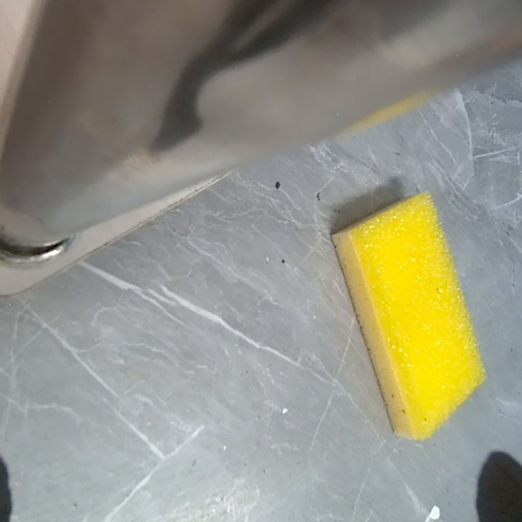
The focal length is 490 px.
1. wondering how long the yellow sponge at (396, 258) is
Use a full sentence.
The estimate for the length of the yellow sponge at (396, 258) is 11.9 cm.
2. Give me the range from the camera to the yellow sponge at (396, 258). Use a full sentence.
The yellow sponge at (396, 258) lies at roughly 28.2 cm from the camera.
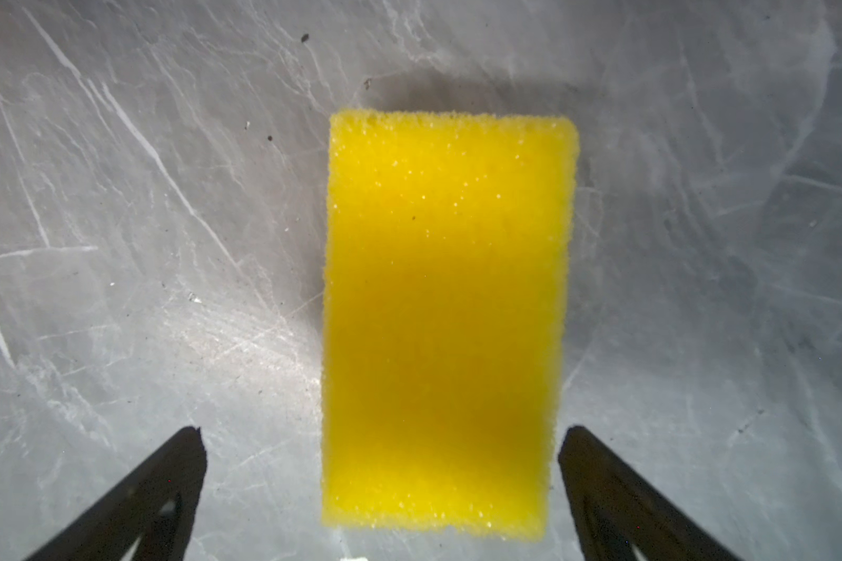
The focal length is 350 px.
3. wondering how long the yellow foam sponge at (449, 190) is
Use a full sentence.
The estimate for the length of the yellow foam sponge at (449, 190) is 11.9 cm.
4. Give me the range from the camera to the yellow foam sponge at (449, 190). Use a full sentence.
The yellow foam sponge at (449, 190) lies at roughly 10.6 cm from the camera.
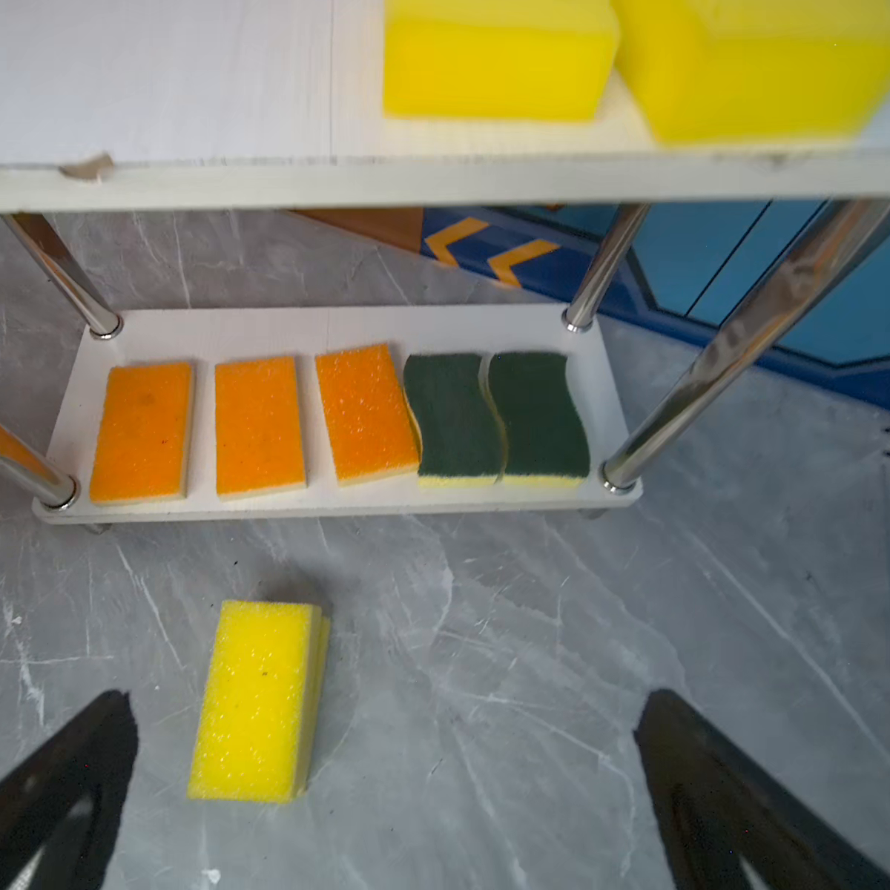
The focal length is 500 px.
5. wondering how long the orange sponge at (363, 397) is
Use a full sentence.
The estimate for the length of the orange sponge at (363, 397) is 11.4 cm.
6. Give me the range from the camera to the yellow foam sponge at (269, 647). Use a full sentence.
The yellow foam sponge at (269, 647) lies at roughly 36.2 cm from the camera.
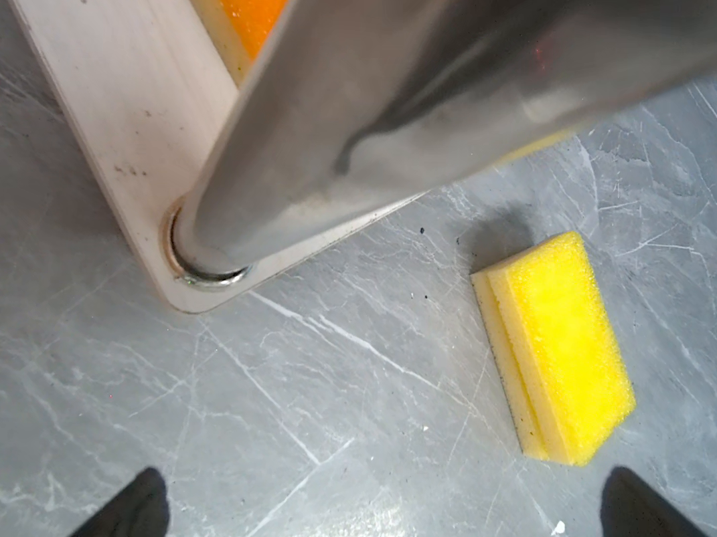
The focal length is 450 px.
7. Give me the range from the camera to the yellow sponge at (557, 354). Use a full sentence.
The yellow sponge at (557, 354) lies at roughly 26.5 cm from the camera.
